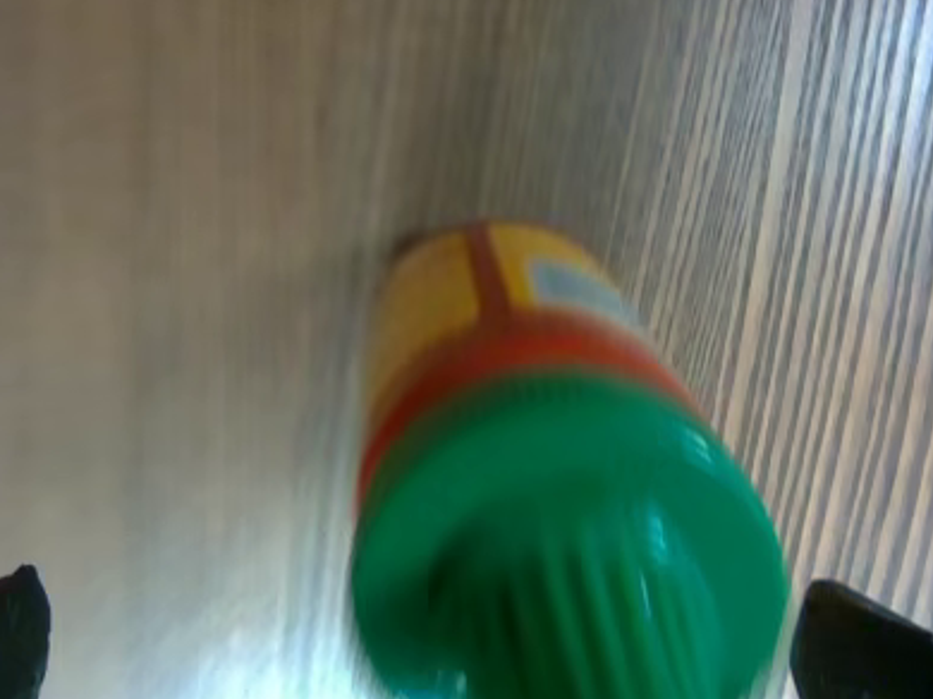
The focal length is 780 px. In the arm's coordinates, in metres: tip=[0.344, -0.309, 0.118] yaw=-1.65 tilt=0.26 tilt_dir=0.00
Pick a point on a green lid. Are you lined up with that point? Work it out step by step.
Green lid: at (568, 563)
Where the gripper would land: (421, 580)
Error right in the picture ~ 0.019 m
Error up in the picture ~ 0.006 m
Picture right, in the arm's axes = (cos(yaw), sin(yaw)) = (cos(-1.65), sin(-1.65)) = (-0.079, -0.997)
Picture up, in the arm's axes = (-sin(yaw), cos(yaw)) = (0.997, -0.079)
Move = error right * picture right + error up * picture up = 0.019 * (-0.079, -0.997) + 0.006 * (0.997, -0.079) = (0.004, -0.019) m
Goal = tip + move = (0.344, -0.309) + (0.004, -0.019) = (0.348, -0.328) m
Length of the move = sqrt(0.004**2 + (-0.019)**2) = 0.019 m
Lined up (within 0.02 m)? 0.019 < 0.02, so yes
